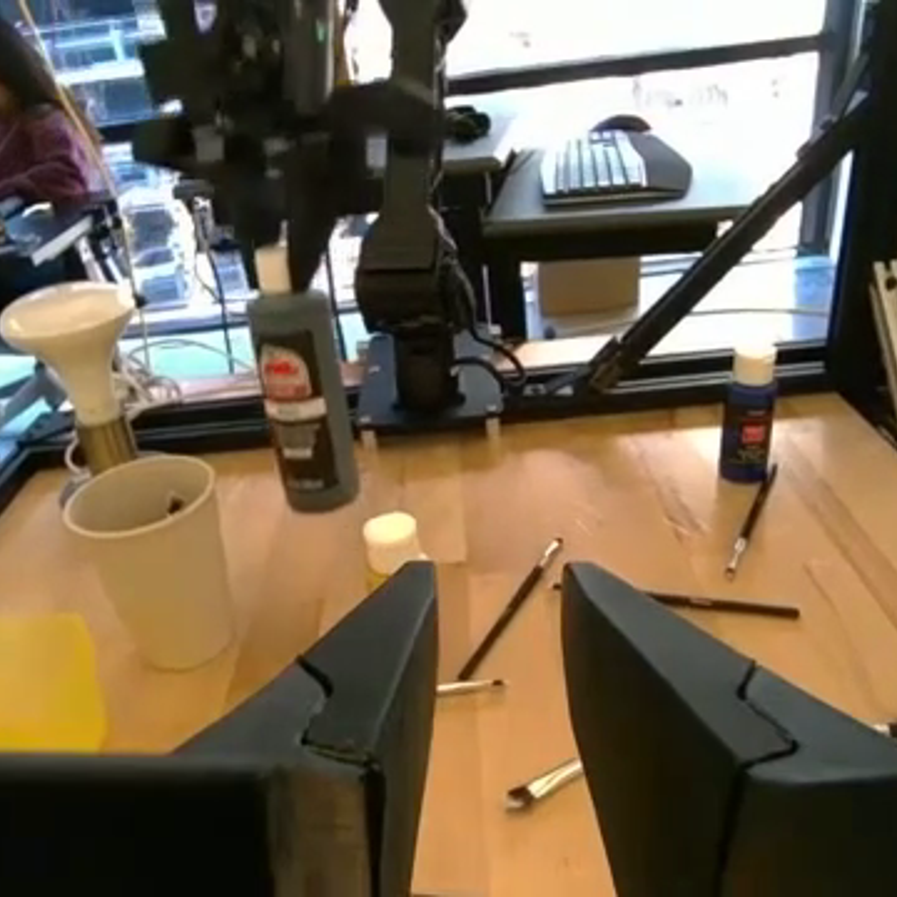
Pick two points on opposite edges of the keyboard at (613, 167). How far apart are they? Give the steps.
Real span ≈ 21.3 cm
Endpoints: (540, 171), (687, 163)
Apparent span = sqrt((687 - 540)^2 + (171 - 163)^2) = 147 px
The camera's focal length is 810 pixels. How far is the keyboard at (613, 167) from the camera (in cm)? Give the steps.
Distance = focal length * real span / apparent span = 810 * 21.3 / 147 = 117.4 cm
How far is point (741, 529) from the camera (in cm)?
54.1
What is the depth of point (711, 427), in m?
0.667
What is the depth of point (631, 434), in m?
0.670
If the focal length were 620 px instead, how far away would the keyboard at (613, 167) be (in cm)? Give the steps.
Distance = focal length * real span / apparent span = 620 * 21.3 / 147 = 89.8 cm
